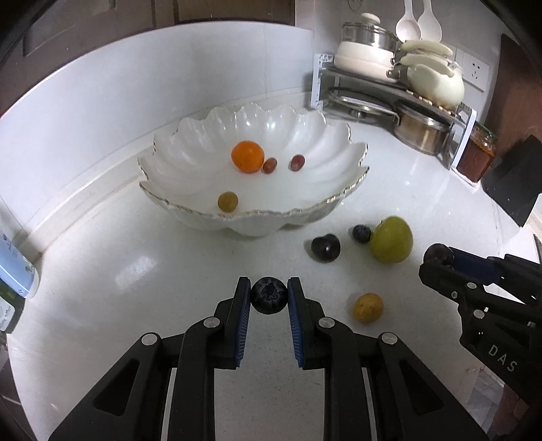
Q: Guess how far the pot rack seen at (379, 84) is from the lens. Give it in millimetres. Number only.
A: 327
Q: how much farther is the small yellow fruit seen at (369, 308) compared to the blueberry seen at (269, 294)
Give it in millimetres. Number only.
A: 43
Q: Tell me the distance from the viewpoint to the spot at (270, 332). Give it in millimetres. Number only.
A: 159
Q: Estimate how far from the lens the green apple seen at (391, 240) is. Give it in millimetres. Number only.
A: 170
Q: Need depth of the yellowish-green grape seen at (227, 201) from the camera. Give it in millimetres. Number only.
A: 225
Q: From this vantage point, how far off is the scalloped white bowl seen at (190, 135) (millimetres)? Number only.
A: 289
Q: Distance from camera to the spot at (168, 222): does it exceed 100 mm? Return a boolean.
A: True
